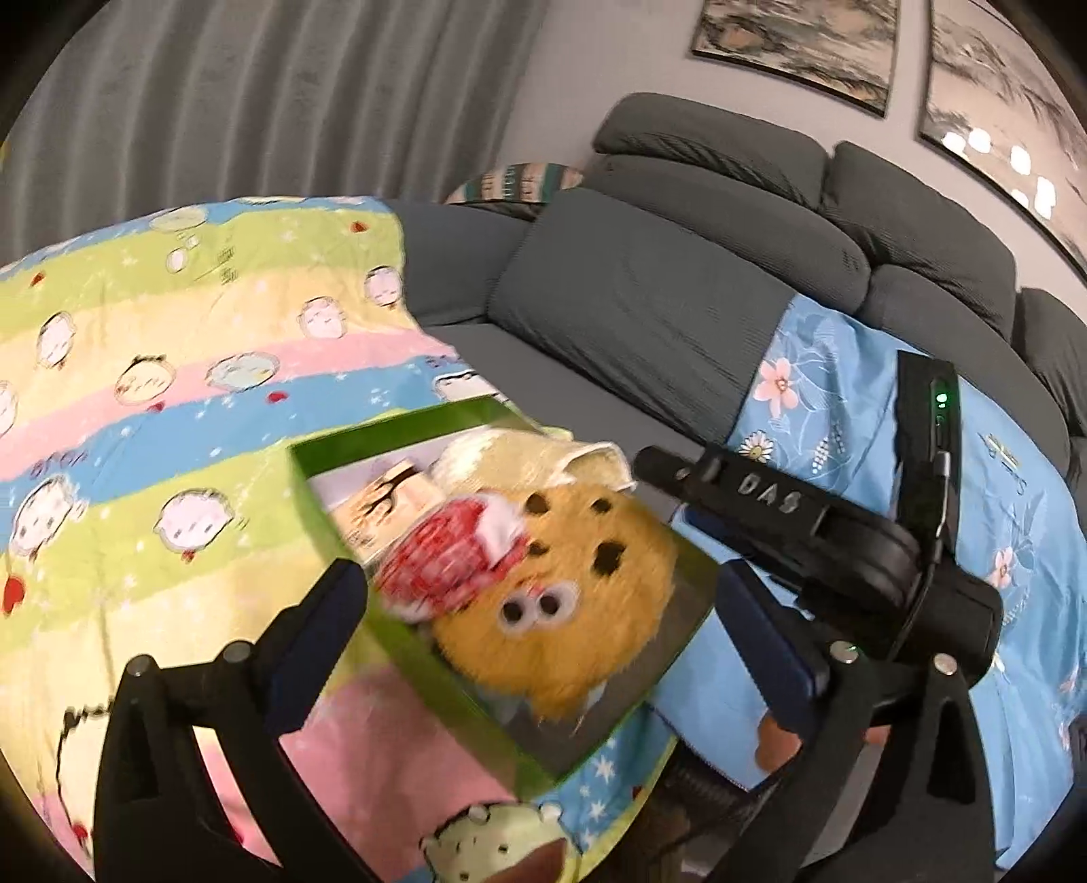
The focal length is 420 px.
the green box located at (408, 428) is the destination; in depth from the camera, the red-and-white checked soft toy located at (442, 564) goes farther
direction to move the small printed pack located at (388, 503) to reach the yellow-brown cookie plush located at (578, 612), left or right: right
Vertical direction of the yellow-brown cookie plush located at (578, 612) from the green box located at (408, 428) in the frame: down
toward the small printed pack located at (388, 503), the camera-relative depth direction for the yellow-brown cookie plush located at (578, 612): farther
The cream towel located at (530, 456) is the target; the vertical direction the yellow-brown cookie plush located at (578, 612) needs to travel in the image is up.
In the image, the yellow-brown cookie plush located at (578, 612) is, relative to the green box located at (408, 428), on the right.
the cream towel located at (530, 456) is the destination; in depth from the camera, the red-and-white checked soft toy located at (442, 564) goes farther
